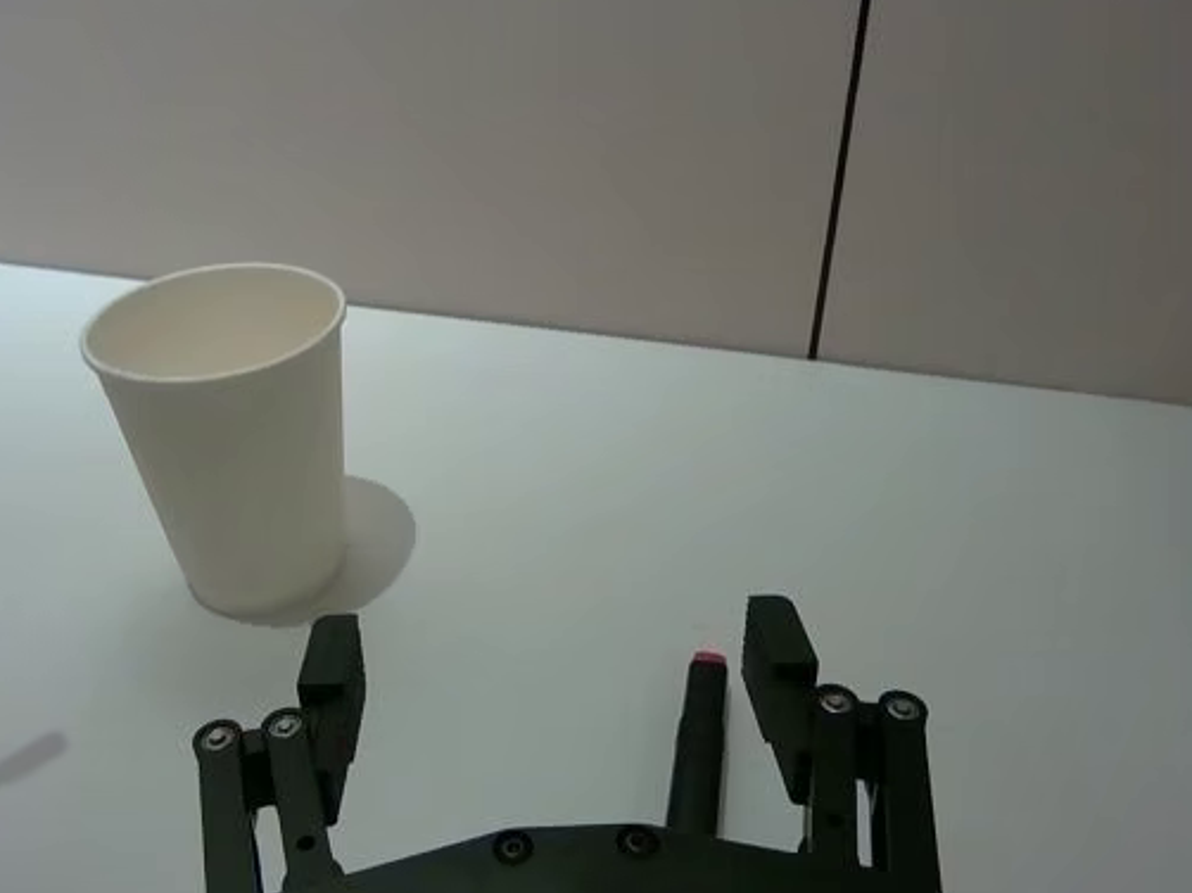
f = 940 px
What's the end-to-end length of the cup in metres?
=> ~0.13 metres
What's the actual width across the cup in metres?
=> ~0.07 metres
